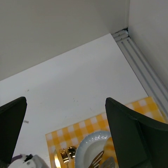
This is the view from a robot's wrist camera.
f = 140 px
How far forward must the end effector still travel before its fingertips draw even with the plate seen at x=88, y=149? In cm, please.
Approx. 6 centimeters.

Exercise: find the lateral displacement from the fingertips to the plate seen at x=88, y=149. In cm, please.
Right 7 centimeters.

